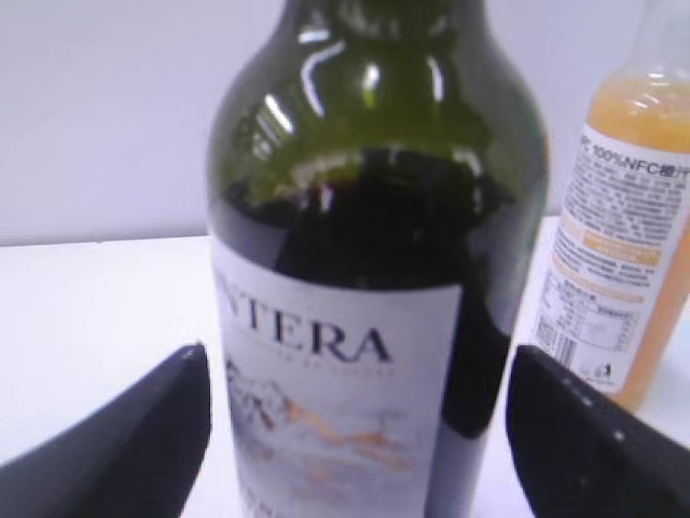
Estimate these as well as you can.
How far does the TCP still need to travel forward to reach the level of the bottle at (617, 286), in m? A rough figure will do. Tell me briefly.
Roughly 0.07 metres ahead of the tips.

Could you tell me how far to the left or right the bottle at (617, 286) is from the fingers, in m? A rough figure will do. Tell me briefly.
Should be 0.09 metres right.

